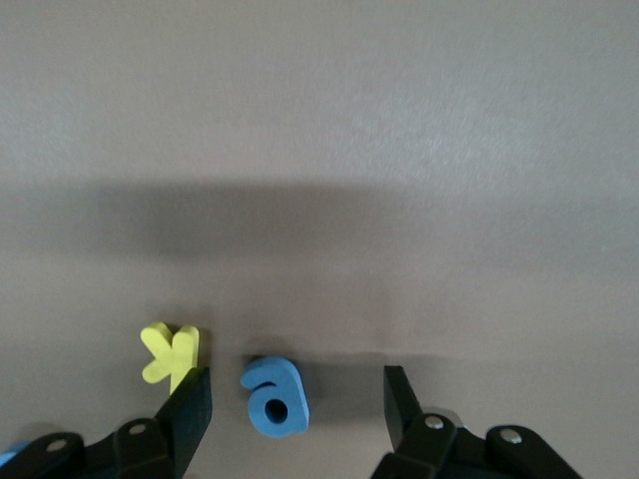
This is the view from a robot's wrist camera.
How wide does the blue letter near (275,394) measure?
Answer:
Around 1 inch, I'd say.
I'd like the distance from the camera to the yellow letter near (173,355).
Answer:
Looks like 6 inches.
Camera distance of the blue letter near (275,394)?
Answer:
Roughly 6 inches.
